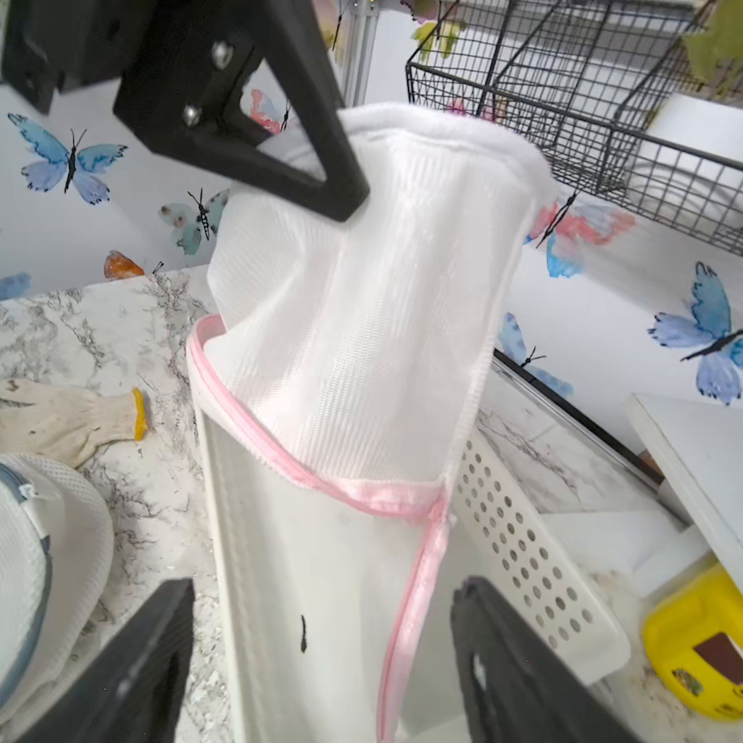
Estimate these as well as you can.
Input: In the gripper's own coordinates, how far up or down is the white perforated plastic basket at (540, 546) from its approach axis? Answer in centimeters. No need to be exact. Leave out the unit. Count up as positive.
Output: -17
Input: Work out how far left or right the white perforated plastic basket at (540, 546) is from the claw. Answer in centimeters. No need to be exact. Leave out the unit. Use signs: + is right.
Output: +17
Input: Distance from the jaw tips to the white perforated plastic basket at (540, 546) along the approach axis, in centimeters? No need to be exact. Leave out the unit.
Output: 17
